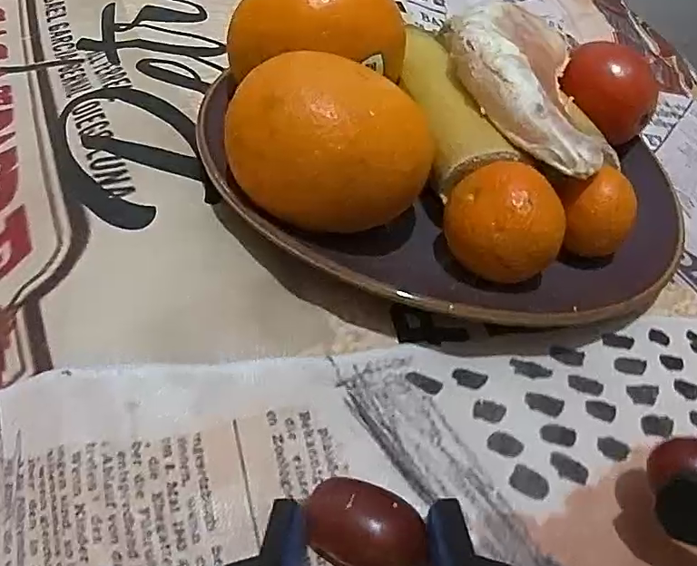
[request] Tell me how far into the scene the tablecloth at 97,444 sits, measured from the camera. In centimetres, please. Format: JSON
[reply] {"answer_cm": 12.6}
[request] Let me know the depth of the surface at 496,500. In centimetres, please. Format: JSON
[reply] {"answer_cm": 13.0}
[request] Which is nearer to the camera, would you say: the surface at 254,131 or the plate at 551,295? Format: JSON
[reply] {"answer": "surface at 254,131"}
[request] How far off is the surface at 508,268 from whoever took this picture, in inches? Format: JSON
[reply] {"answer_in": 6.3}
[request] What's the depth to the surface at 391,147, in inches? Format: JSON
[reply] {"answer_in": 6.0}
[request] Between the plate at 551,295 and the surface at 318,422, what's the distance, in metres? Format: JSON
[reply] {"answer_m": 0.086}
